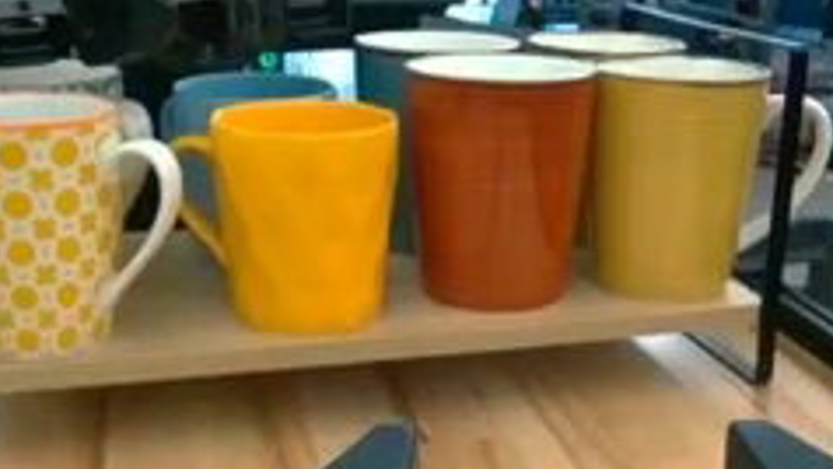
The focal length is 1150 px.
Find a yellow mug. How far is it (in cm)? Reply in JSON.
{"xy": [302, 155], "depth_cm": 50.3}
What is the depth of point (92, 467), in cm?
50.7
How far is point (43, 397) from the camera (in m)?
0.571
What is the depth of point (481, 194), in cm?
55.3
